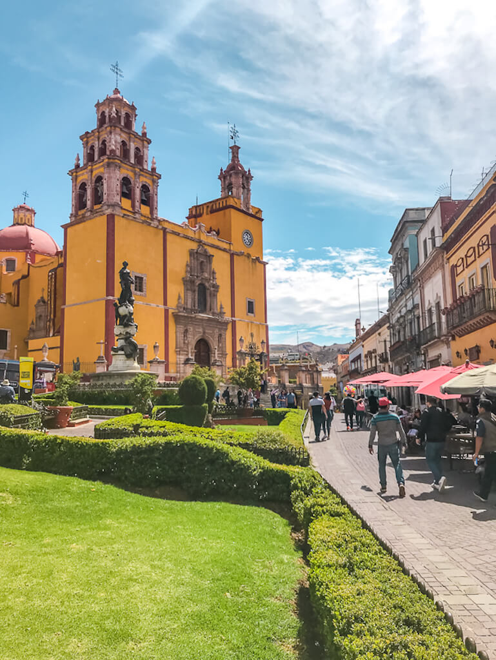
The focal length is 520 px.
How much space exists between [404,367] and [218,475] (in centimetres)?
2790

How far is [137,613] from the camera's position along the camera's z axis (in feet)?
12.6

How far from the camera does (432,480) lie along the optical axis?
29.8 feet

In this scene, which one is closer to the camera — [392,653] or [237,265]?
[392,653]

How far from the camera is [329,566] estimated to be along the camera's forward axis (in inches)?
162

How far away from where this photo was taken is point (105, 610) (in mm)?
3852

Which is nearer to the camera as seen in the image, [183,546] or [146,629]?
[146,629]

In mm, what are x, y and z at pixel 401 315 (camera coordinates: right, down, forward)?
(9994, -945, 33781)

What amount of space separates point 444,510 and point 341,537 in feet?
9.32

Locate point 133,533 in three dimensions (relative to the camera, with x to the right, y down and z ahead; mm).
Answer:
(-1226, 2186, 5574)

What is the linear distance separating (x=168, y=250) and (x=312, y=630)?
33.7 metres

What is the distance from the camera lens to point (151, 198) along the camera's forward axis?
36.0 meters

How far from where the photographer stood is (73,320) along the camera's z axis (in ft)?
108

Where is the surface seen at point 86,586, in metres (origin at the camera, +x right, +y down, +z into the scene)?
(-1.30, 2.08, 4.20)

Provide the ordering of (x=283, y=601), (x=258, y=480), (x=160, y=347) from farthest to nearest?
1. (x=160, y=347)
2. (x=258, y=480)
3. (x=283, y=601)

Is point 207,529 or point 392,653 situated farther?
point 207,529

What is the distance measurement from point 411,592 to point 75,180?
36.5m

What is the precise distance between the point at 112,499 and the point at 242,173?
42.1 m

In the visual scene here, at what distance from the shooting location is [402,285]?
3294 cm

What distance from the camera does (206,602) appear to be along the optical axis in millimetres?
4102

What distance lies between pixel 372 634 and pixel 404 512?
409 centimetres

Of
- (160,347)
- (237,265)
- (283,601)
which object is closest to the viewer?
(283,601)

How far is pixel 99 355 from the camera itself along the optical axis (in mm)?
30859
